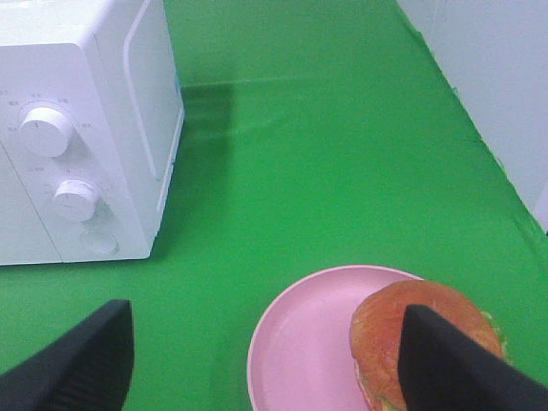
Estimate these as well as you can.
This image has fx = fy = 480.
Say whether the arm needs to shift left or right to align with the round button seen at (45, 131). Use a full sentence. Horizontally, the round button seen at (45, 131) is offset from the gripper to the left.
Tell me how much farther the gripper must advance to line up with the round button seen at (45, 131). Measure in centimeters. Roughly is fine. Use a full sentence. Looking down the gripper's axis, the fingertips are behind the round button seen at (45, 131) by 27 centimetres.
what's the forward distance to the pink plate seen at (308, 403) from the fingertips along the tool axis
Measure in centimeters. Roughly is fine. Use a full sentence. The pink plate seen at (308, 403) lies ahead of the gripper tips, along the gripper axis, by 21 centimetres.
